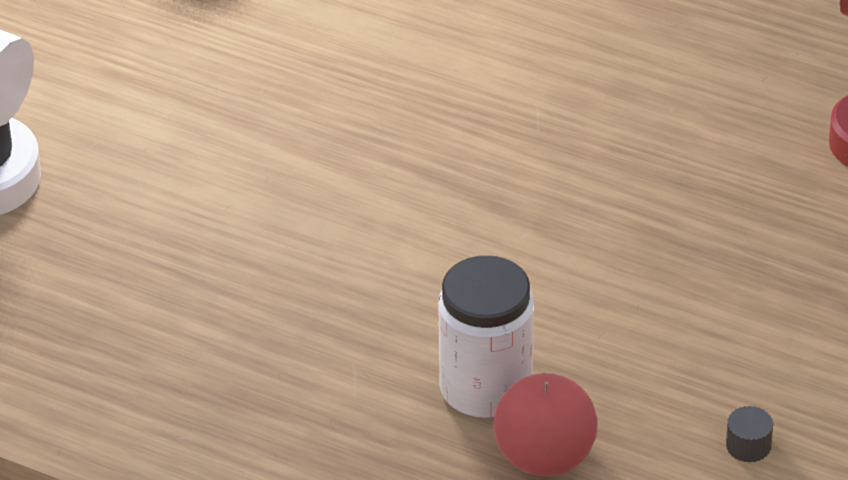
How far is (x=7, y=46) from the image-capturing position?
2850 millimetres

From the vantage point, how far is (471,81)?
3058 mm

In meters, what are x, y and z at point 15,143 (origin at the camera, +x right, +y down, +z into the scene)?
(-0.345, -0.081, 2.957)

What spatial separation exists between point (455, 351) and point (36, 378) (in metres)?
0.347

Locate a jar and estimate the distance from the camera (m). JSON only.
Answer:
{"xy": [484, 332], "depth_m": 2.703}

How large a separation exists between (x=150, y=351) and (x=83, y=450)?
117 millimetres

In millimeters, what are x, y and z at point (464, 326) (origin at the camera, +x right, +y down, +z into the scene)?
(31, 67, 2706)

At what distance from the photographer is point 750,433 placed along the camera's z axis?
8.935ft

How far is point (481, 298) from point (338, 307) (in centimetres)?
19.6

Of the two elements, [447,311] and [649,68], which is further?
[649,68]

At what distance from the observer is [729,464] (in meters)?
2.736

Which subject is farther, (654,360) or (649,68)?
(649,68)

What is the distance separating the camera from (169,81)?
306.3 centimetres

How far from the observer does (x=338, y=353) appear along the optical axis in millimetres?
2827

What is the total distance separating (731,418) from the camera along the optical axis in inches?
107.67

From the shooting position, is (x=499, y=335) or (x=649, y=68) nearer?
(x=499, y=335)

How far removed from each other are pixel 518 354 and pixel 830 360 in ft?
0.874

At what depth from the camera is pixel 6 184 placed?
2925 millimetres
